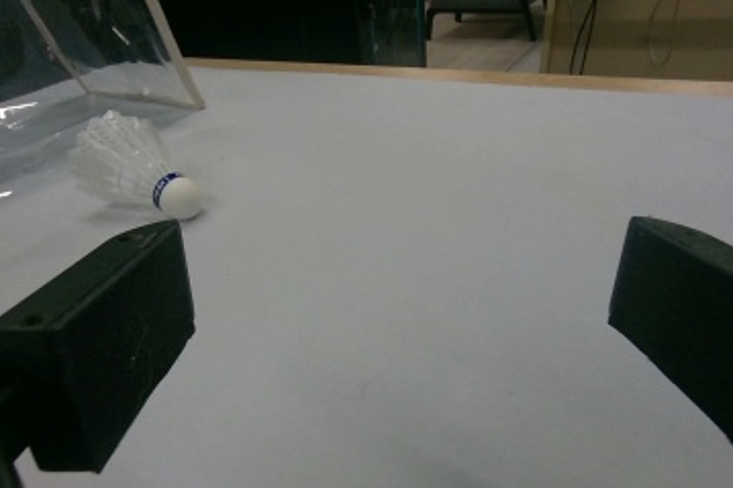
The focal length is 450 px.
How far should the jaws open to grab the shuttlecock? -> 5.3 centimetres
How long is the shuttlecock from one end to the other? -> 7.7 centimetres
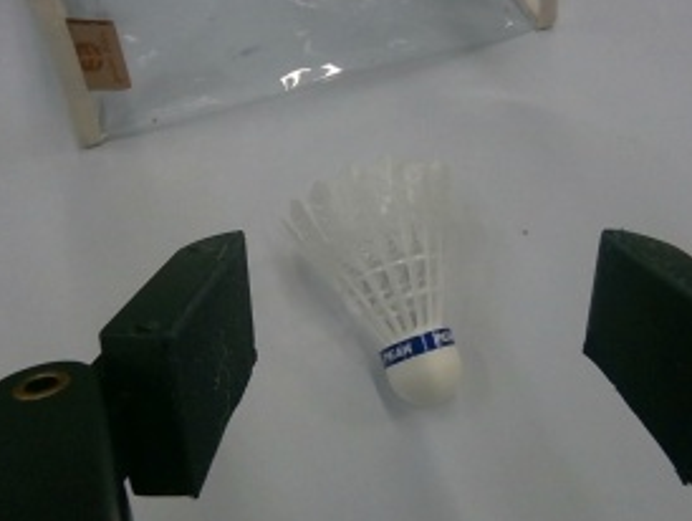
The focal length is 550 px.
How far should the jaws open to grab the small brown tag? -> 1.8 centimetres
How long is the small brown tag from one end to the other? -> 2.9 centimetres
